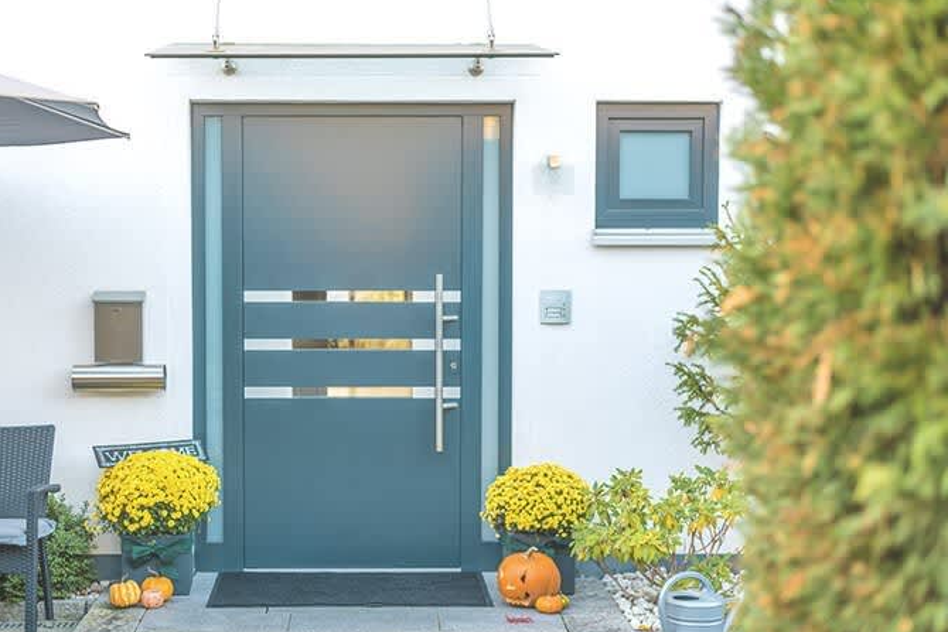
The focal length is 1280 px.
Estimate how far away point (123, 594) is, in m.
5.539
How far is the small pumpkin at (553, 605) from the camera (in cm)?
552.3
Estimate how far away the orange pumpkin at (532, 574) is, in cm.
557.8
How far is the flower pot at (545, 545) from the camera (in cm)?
574.6
